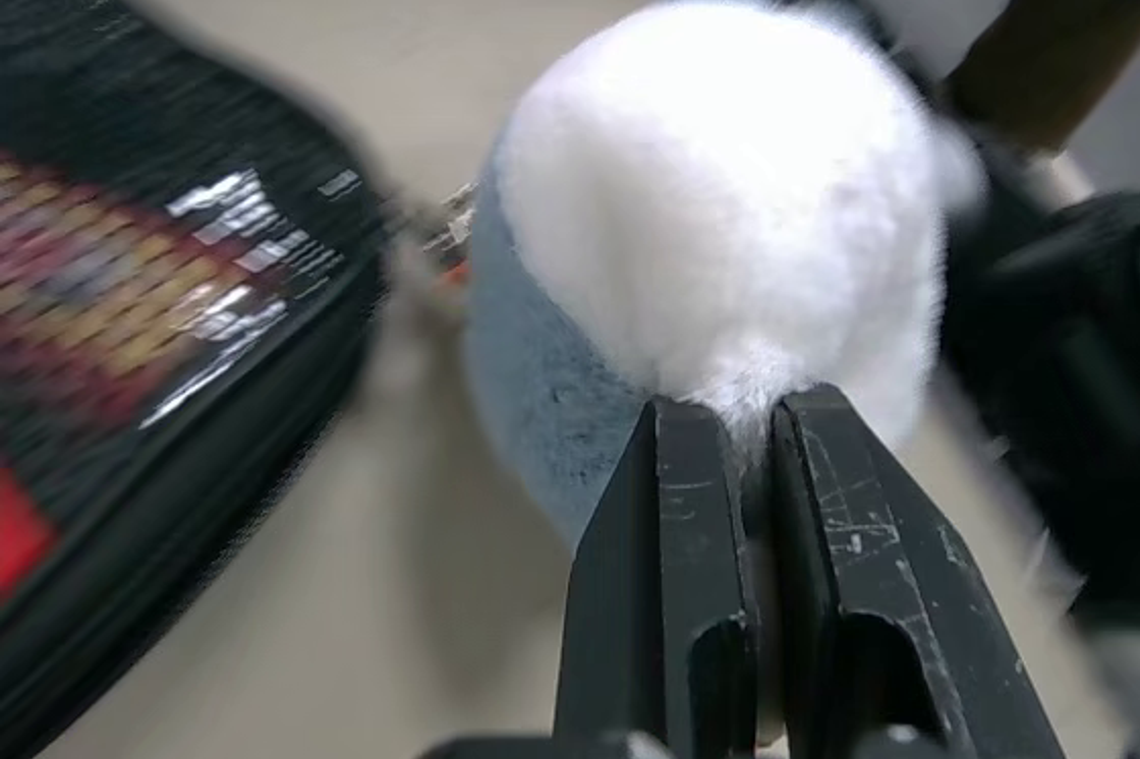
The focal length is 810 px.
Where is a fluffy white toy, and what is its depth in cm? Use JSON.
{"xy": [707, 228], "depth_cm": 8.5}
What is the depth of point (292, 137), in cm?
14.5
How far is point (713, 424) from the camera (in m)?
0.083
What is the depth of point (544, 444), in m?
0.104
